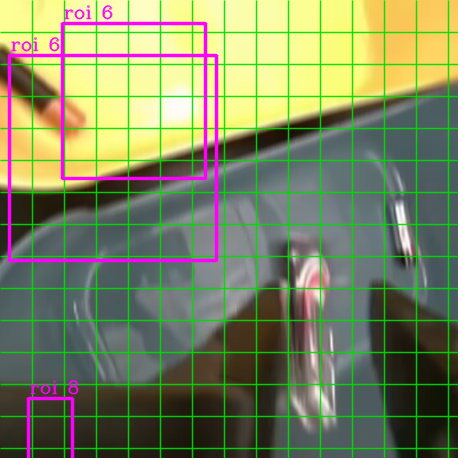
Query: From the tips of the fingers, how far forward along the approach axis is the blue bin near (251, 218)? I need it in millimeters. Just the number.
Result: 147
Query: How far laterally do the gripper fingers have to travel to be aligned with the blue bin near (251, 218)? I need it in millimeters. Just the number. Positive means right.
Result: -30
